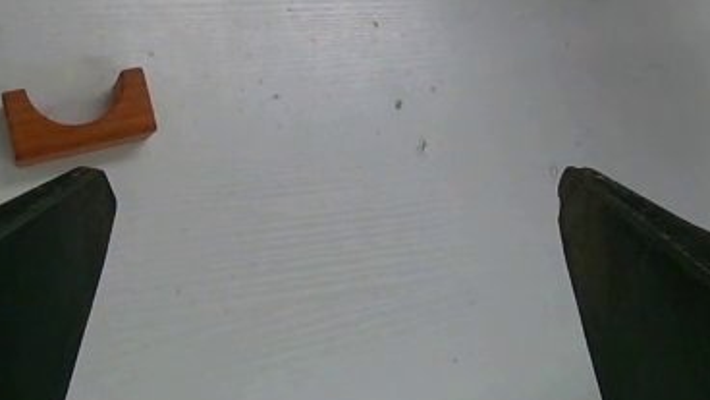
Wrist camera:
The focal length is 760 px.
For a person standing where the camera is and facing the same way, which hand, left or right, is farther from the reddish arch block at <78, 122>?
Right
If someone crossed the reddish arch block at <78, 122> over to the gripper's opposite side, would it move left or right as seen by the camera?
Right
